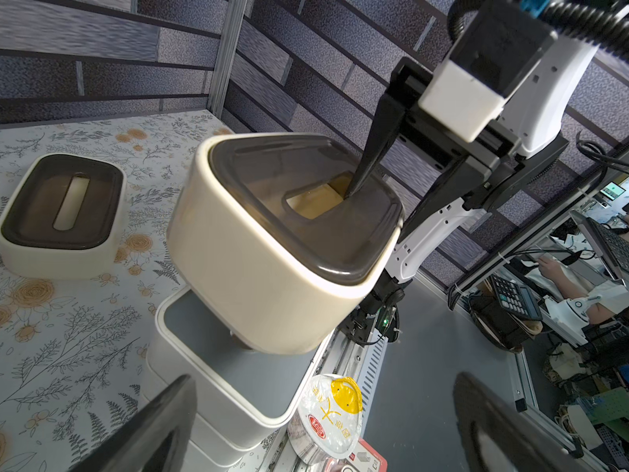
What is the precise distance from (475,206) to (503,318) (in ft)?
1.77

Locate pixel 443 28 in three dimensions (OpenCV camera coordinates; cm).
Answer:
(30.1, -45.1, 60.5)

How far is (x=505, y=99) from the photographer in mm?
108

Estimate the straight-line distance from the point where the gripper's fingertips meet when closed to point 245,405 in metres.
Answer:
0.11

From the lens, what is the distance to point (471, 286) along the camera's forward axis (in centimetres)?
79.2

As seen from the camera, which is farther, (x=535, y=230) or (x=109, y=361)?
(x=535, y=230)

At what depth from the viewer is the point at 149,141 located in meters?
0.67

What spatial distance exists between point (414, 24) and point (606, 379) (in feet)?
9.67

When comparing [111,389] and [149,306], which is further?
[149,306]

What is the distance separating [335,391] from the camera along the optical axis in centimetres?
36.6

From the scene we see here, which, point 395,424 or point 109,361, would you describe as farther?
point 395,424

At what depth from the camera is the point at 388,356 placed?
57.2 centimetres

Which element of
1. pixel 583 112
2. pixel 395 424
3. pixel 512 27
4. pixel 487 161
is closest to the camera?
pixel 512 27

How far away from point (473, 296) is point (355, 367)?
1.734ft

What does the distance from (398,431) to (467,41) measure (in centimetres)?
54.9

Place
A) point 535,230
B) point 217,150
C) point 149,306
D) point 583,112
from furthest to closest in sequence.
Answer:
point 535,230
point 583,112
point 149,306
point 217,150

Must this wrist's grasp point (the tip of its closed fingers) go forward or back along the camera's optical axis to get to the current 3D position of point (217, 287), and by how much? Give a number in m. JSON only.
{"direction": "forward", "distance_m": 0.038}

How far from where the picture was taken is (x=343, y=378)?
0.38 metres

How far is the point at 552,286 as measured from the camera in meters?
1.17

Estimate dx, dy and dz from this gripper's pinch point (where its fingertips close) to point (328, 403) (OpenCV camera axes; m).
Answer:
(0.016, 0.158, 0.257)

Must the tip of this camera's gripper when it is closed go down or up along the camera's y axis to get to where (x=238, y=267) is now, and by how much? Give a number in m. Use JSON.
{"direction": "up", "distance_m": 0.036}

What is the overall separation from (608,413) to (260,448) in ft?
9.00

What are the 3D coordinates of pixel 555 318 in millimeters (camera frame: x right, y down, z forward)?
(952, 306, 1021)

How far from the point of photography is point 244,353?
202 mm

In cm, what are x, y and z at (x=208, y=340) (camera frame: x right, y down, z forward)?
(-7.7, 7.1, 19.6)

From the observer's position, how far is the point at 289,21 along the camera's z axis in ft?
2.47

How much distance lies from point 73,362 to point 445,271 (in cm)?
87.7
